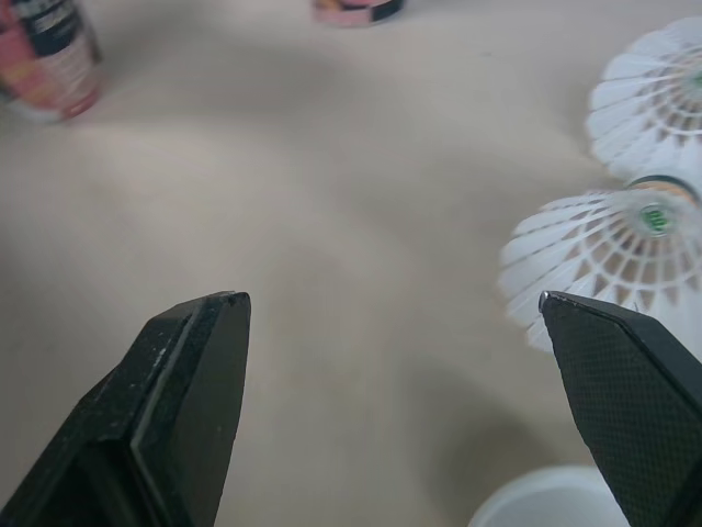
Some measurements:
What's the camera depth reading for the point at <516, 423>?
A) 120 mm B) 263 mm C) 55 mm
A
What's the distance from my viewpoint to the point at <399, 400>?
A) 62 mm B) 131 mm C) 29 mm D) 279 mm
B
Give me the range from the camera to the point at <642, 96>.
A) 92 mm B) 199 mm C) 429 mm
B
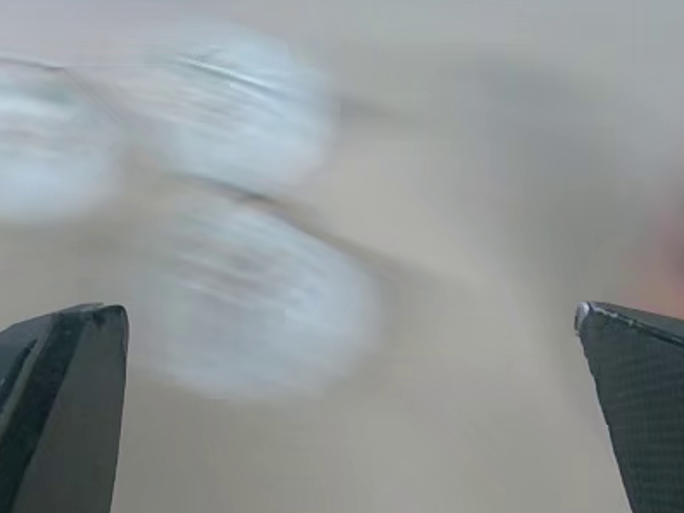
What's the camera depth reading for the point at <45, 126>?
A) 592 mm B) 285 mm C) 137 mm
B
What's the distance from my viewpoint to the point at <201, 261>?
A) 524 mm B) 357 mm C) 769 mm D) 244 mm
D
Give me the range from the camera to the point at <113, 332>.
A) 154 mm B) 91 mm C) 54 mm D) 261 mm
B
